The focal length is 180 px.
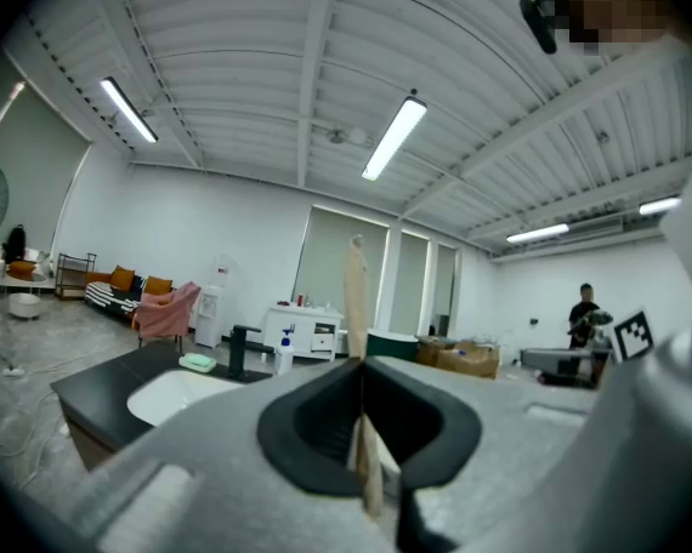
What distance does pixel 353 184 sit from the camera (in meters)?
2.980

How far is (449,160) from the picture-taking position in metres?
1.917

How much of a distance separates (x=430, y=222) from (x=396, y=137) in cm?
250.1

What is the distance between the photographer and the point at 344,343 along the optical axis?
2893 millimetres

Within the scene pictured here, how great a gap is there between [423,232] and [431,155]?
6.645 feet

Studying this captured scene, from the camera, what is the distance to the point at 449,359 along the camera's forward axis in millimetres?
2277

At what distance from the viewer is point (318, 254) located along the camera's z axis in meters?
3.162

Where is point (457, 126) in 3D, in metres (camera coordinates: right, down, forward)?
(1.156, -1.575, 1.393)

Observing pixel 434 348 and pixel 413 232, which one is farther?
pixel 413 232

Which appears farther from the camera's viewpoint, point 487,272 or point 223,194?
point 487,272

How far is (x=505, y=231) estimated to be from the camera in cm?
312.0

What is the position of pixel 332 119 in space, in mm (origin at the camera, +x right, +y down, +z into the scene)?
(-175, -1776, 1678)

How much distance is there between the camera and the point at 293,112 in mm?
1635

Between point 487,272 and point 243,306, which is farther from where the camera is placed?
point 487,272

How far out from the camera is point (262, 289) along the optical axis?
2812mm

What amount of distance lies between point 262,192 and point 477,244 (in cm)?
490.3

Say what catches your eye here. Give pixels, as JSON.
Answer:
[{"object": "tube", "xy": [356, 306]}]

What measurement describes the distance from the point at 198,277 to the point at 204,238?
25.38 inches
